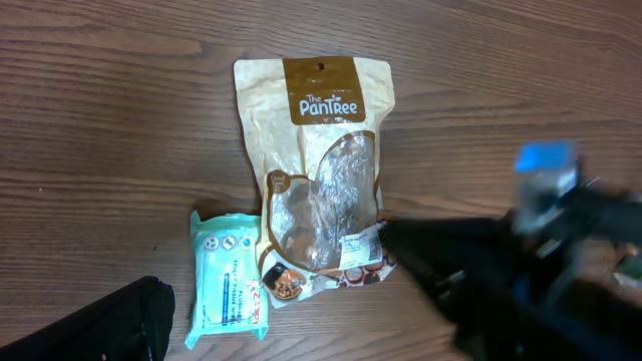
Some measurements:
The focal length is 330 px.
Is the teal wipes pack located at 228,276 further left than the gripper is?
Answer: Yes
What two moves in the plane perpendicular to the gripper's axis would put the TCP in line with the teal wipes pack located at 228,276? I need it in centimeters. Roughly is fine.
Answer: 8 left and 13 down
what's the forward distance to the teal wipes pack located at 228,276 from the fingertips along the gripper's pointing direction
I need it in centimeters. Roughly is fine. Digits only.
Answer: 15
